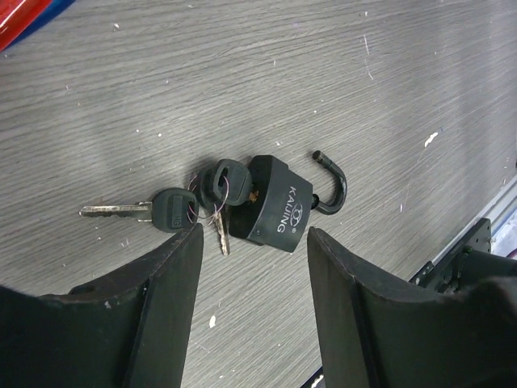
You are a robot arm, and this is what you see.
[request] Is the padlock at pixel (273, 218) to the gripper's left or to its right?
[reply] right
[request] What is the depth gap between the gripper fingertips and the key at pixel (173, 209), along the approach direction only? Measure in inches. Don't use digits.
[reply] one inch
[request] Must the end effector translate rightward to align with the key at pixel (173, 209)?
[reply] nope
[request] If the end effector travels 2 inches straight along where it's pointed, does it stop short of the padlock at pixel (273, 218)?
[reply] nope
